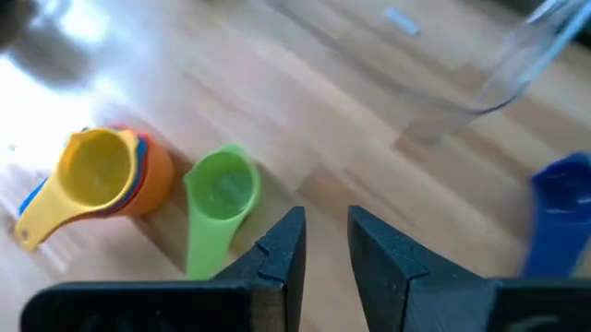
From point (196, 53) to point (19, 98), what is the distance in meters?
0.229

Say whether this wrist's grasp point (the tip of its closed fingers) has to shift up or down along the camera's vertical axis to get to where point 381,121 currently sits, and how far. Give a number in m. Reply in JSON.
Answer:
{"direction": "up", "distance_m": 0.064}

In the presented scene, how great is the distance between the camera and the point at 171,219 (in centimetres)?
30.5

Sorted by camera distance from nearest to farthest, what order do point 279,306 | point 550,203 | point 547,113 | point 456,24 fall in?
point 279,306
point 550,203
point 547,113
point 456,24

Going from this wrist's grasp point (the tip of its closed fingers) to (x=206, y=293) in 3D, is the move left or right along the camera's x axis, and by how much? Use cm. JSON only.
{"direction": "left", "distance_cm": 2.2}

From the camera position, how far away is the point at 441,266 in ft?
0.209

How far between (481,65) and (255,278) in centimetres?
32.3

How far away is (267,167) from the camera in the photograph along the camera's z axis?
11.91 inches

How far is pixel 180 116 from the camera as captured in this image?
1.073ft

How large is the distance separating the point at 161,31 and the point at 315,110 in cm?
21.2

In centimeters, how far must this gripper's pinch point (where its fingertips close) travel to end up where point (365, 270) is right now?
2.8

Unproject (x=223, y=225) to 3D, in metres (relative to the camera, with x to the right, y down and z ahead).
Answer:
(-0.069, 0.051, 0.263)

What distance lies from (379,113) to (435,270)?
0.827 feet

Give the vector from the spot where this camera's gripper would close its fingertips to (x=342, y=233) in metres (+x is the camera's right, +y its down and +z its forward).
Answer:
(0.028, 0.044, 0.172)

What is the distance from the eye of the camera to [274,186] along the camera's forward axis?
298 millimetres

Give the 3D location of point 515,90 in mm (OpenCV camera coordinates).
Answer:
(205, -73, 284)

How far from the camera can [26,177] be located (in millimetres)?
338

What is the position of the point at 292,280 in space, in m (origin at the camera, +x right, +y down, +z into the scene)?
(-0.002, 0.025, 0.065)

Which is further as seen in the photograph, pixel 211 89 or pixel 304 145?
pixel 211 89

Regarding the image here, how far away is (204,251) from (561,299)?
0.264 metres

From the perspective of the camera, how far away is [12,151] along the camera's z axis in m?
0.348

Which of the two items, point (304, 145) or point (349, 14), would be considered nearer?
point (304, 145)

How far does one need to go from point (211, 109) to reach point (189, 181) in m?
0.090

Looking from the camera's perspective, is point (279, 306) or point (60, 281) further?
point (60, 281)

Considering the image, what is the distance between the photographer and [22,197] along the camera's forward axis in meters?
0.333

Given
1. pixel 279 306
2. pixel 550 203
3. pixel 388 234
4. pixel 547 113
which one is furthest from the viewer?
pixel 547 113

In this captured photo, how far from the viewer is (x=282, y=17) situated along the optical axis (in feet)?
1.096
